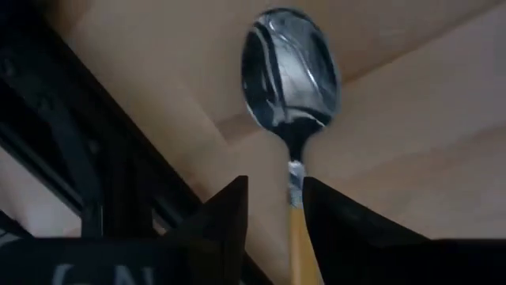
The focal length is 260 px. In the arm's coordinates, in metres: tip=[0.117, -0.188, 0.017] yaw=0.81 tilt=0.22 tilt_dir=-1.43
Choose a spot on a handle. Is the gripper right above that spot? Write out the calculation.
Handle: pixel (298, 237)
Going straight down, the gripper lands at: (282, 153)
Gap right in the image ~ 0.012 m
Gap up in the image ~ -0.052 m
Image right, in the arm's axes = (cos(yaw), sin(yaw)) = (cos(0.81), sin(0.81)) = (0.689, 0.724)
Image up, in the arm's axes = (-sin(yaw), cos(yaw)) = (-0.724, 0.689)
Move = gap right * image right + gap up * image up = 0.012 * (0.689, 0.724) + (-0.052) * (-0.724, 0.689) = (0.046, -0.027) m
Target = tip + move = (0.117, -0.188) + (0.046, -0.027) = (0.163, -0.215) m
Length of the move = sqrt(0.046**2 + (-0.027)**2) = 0.053 m
Lined up (within 0.02 m)? 0.053 >= 0.02, so no
